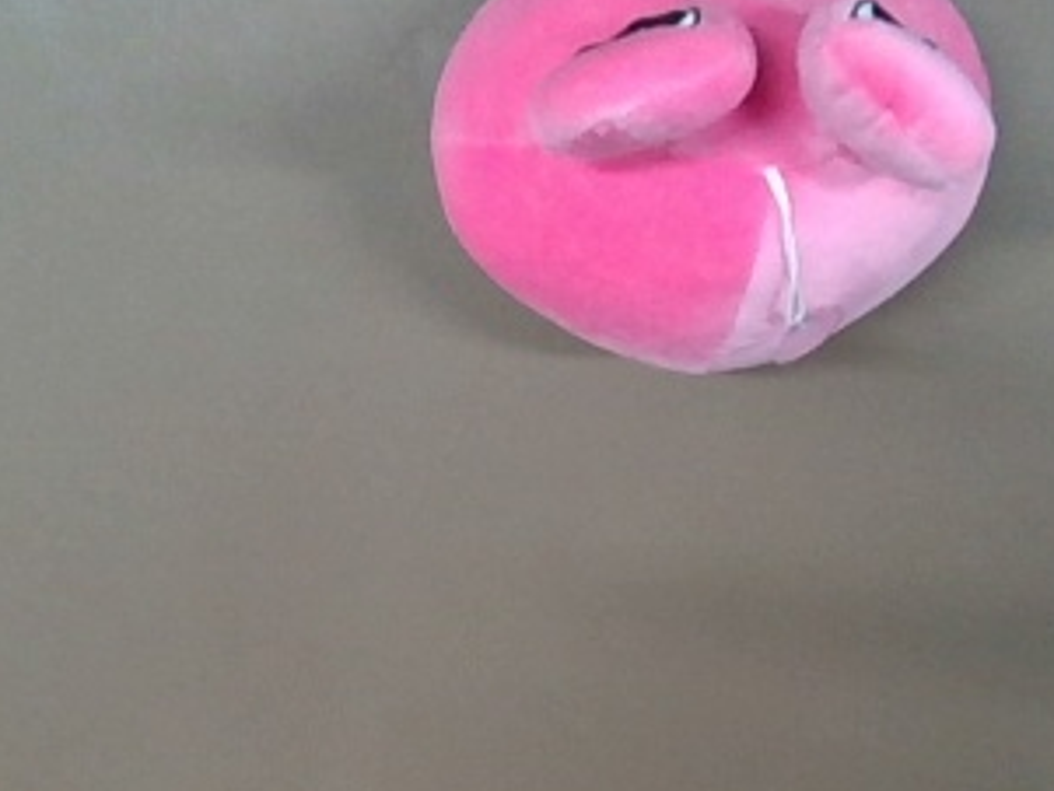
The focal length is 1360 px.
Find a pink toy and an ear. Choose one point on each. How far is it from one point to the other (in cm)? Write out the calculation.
Pink toy: at (716, 120), depth ≈ 35.9 cm
Ear: at (639, 92), depth ≈ 34.7 cm
Gap in the image plane ≈ 2.2 cm
Depth gap = 35.9 − 34.7 = 1.2 cm
Total distance = √(gap in the image plane² + depth gap²) = √(2.2² + 1.2²) = 2.5 cm
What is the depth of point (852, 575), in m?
0.576
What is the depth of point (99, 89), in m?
0.528
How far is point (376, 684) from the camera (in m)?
0.610
